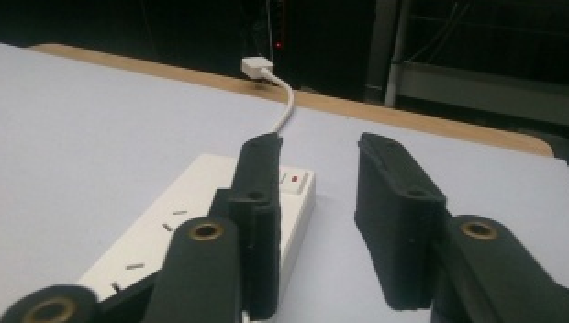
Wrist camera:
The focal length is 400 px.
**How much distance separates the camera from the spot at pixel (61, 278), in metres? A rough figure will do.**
0.22m

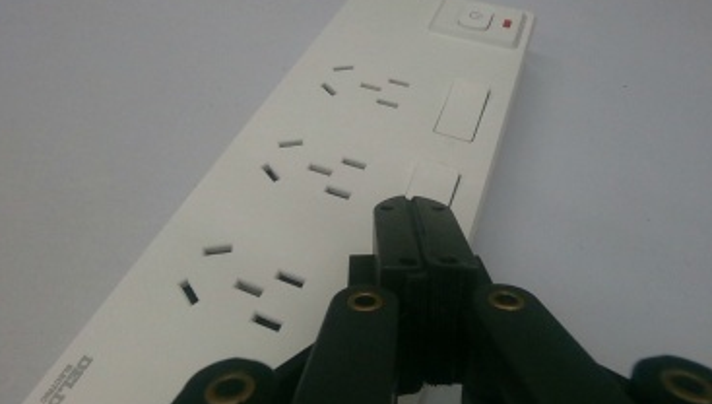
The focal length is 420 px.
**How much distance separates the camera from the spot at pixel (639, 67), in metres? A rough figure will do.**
0.21m

